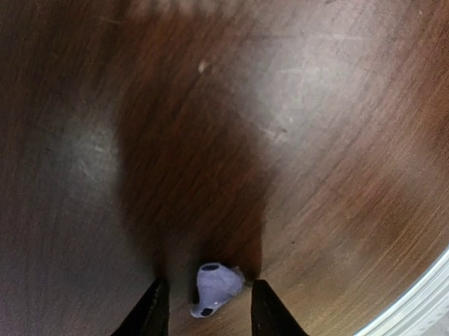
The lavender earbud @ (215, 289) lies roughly 0.3 inches from the fingertips.
